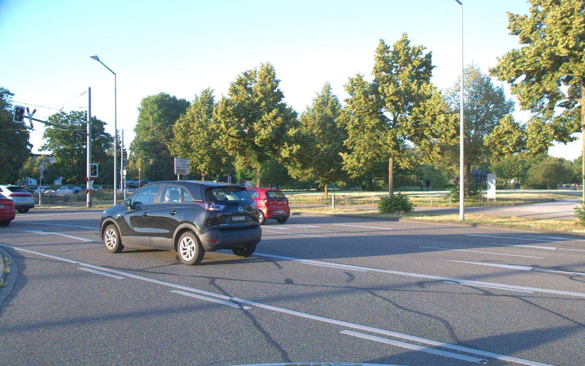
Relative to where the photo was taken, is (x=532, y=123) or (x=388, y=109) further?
(x=388, y=109)

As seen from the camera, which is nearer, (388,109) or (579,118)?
(579,118)

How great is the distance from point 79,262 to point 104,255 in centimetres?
94

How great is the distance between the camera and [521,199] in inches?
1419

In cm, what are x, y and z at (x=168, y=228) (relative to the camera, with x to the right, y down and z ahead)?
(-258, 93, 988)

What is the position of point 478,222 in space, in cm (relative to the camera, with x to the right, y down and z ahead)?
(759, 171, 2062)

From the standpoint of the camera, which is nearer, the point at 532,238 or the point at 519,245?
the point at 519,245

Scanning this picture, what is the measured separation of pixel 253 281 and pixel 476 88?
2885 centimetres

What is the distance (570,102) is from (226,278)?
62.2 feet

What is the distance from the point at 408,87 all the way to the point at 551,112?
27.5 ft

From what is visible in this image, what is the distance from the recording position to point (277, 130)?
32584 mm

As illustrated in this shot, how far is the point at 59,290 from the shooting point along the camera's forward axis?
710cm

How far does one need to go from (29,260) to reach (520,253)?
10966 millimetres

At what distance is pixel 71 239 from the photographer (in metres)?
14.0

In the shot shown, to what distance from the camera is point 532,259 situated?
10.8 m

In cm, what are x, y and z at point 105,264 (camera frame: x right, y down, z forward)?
(-369, 155, 946)

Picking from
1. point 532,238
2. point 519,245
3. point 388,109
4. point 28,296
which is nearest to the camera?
point 28,296

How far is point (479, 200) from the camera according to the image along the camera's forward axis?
33184 millimetres

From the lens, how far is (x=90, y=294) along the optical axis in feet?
22.5

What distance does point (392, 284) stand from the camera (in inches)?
310

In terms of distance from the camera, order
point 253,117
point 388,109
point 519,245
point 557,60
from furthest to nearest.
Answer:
point 253,117, point 388,109, point 557,60, point 519,245

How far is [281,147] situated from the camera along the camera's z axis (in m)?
32.6

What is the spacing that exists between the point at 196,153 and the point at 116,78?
955 centimetres
